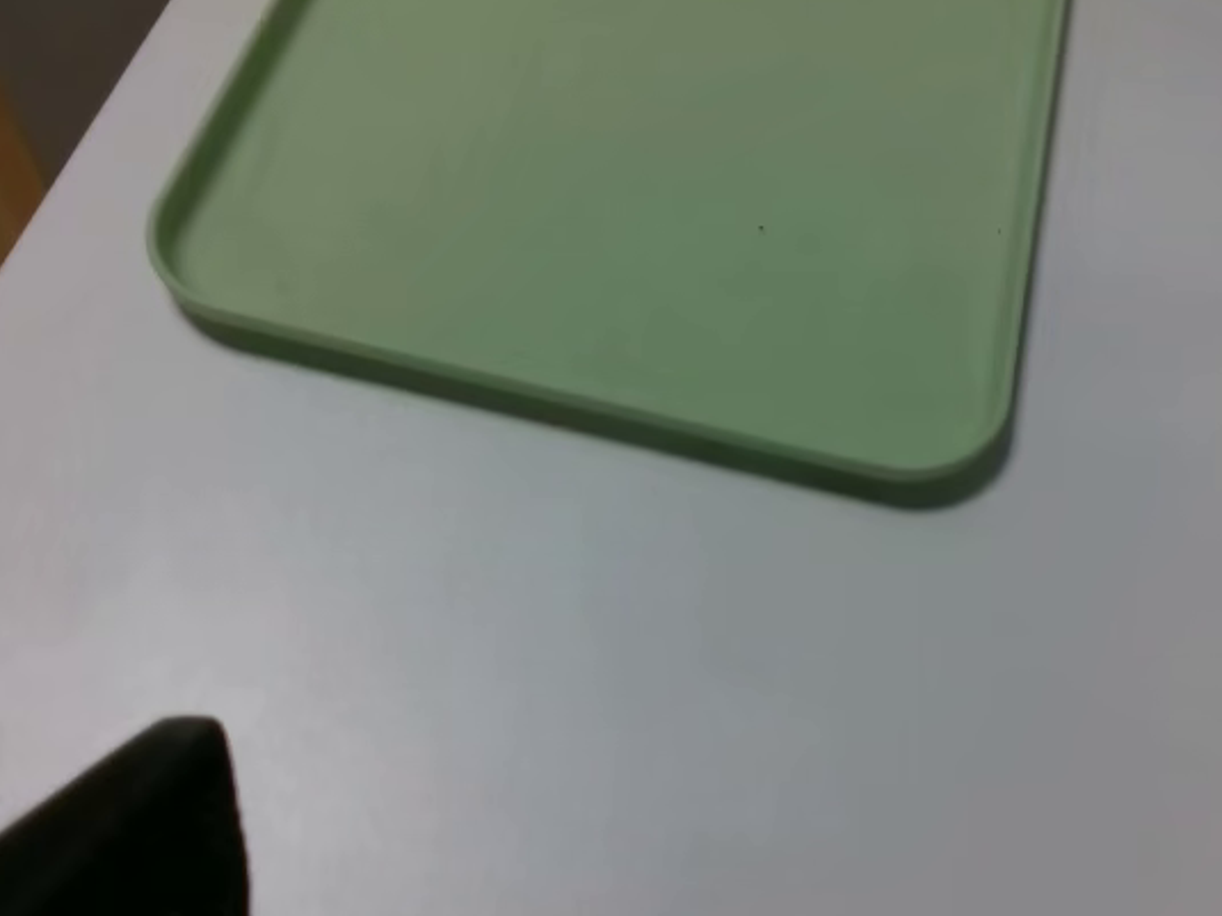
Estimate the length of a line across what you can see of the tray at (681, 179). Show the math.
Actual size ≈ 26.7 cm
Opposite edges: (218, 101), (1035, 212)
Size in pixels = √((1035 - 218)² + (212 - 101)²) = 825 px
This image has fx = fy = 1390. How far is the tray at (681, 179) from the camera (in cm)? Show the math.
Distance = focal length × actual size / size in pixels = 1390 × 26.7 / 825 = 45.0 cm
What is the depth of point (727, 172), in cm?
45.9
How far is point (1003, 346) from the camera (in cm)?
42.5
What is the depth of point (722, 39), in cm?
49.0
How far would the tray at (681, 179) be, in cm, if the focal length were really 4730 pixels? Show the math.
Distance = focal length × actual size / size in pixels = 4730 × 26.7 / 825 = 153.1 cm
